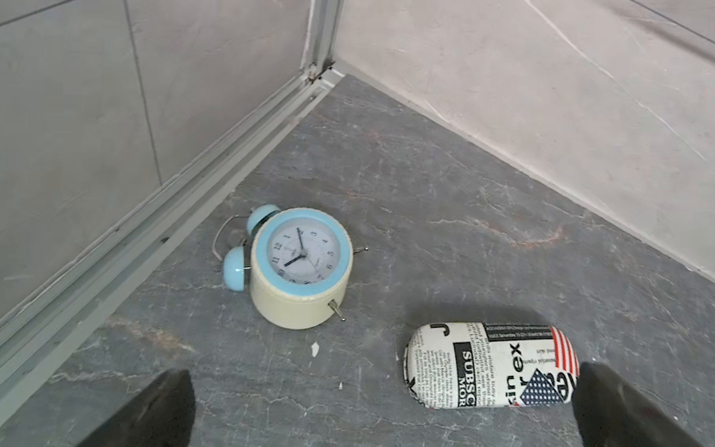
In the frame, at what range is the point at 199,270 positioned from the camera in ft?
1.181

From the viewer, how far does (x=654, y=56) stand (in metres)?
0.390

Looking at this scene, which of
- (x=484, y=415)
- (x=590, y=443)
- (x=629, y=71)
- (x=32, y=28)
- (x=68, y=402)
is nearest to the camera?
(x=590, y=443)

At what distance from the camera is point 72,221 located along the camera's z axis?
0.354m

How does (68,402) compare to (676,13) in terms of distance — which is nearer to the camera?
(68,402)

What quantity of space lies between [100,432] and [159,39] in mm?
329

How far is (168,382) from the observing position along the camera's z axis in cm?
9.5

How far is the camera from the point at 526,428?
0.353 m

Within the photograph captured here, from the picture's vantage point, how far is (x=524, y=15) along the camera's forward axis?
424mm

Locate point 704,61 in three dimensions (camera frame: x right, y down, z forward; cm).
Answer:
(36.2, -15.7, 37.3)

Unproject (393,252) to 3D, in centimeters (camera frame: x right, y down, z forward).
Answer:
(3.8, 2.5, 41.2)

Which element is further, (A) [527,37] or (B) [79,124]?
(A) [527,37]

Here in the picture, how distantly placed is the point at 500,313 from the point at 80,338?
1.165 ft

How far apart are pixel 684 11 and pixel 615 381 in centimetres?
44.7

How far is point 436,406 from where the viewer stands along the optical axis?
327 millimetres

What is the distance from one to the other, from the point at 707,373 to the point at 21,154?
64.8 centimetres

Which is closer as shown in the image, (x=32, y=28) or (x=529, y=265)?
(x=32, y=28)

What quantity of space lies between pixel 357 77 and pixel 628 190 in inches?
15.66

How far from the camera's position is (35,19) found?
23.9cm

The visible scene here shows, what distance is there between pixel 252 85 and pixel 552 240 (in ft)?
1.344

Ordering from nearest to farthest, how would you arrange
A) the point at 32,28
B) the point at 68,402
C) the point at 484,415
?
1. the point at 32,28
2. the point at 68,402
3. the point at 484,415

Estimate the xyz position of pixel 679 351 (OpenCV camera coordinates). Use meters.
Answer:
(0.350, 0.129, 0.428)

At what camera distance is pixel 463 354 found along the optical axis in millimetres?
333
